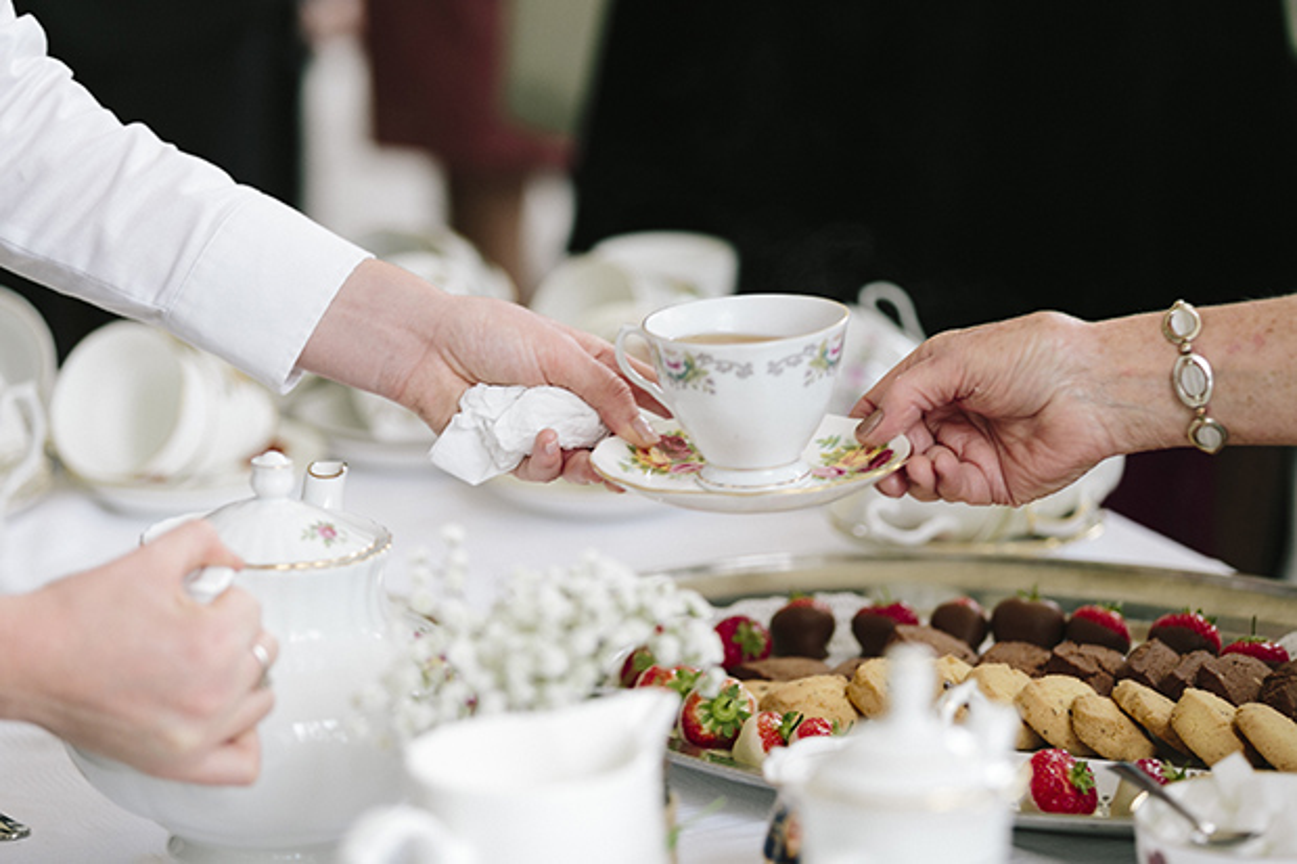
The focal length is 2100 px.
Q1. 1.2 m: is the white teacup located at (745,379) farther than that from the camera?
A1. No

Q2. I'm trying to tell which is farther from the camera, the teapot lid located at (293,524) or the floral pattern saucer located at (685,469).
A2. The floral pattern saucer is farther.

